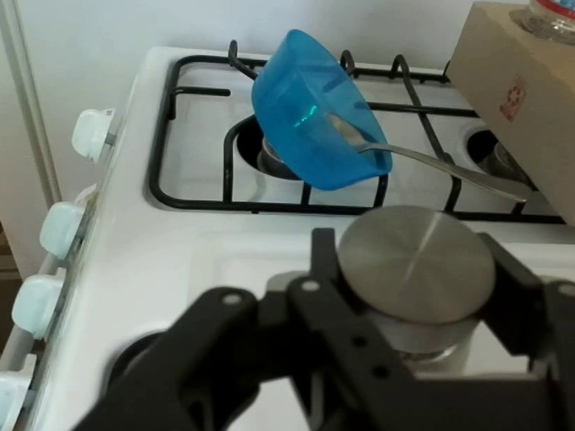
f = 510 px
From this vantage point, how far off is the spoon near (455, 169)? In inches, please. 15.0 inches
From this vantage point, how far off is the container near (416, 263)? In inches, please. 5.5 inches
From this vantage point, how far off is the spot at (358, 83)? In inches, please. 21.6 inches
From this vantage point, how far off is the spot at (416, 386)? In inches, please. 3.3 inches
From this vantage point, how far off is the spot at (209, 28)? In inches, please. 22.8 inches
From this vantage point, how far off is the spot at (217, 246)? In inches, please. 11.3 inches
